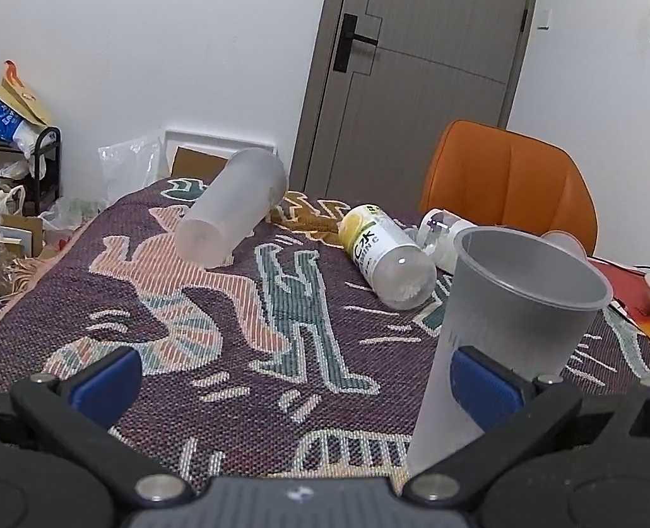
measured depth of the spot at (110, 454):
66 mm
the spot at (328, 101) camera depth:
1777 mm
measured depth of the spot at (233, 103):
1748 mm
